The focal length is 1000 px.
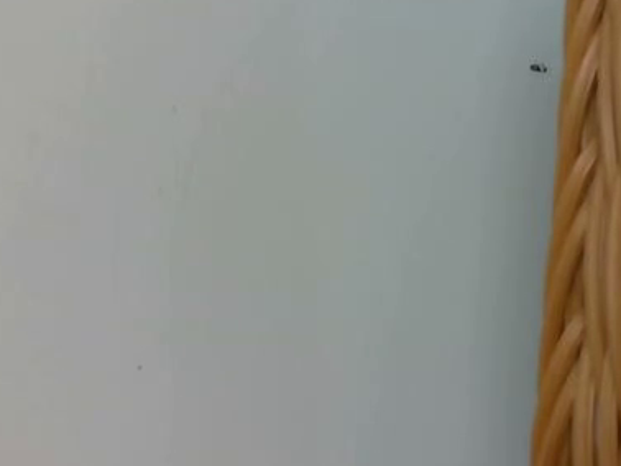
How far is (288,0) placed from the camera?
0.276 meters

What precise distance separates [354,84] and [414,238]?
47 millimetres

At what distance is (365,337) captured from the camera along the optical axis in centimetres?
27.9

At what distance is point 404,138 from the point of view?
292 mm

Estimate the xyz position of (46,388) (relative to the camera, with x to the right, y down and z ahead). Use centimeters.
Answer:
(-6.0, 3.6, 23.3)

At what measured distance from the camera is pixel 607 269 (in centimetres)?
13.6

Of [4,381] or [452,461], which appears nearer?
[4,381]

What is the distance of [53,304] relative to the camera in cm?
23.6

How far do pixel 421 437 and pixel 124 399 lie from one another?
9.0 centimetres

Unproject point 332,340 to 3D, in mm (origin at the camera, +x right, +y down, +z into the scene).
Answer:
(6, 29, 274)

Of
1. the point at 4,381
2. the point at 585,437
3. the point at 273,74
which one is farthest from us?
the point at 273,74

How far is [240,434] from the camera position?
10.11 inches

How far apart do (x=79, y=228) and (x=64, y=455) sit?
5.3 cm

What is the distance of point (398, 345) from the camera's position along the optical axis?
28.5 cm

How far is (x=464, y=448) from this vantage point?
0.294 m

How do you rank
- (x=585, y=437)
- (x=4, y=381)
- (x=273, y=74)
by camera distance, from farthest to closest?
1. (x=273, y=74)
2. (x=4, y=381)
3. (x=585, y=437)

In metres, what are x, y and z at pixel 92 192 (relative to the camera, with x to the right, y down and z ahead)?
(-0.052, -0.009, 0.243)

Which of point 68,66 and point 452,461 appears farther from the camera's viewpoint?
point 452,461

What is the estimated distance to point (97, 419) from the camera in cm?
23.9

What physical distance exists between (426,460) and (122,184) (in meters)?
0.117

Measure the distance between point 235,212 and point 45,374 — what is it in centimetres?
6.3

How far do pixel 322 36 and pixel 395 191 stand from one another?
4.7 cm

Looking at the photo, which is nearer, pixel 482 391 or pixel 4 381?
pixel 4 381
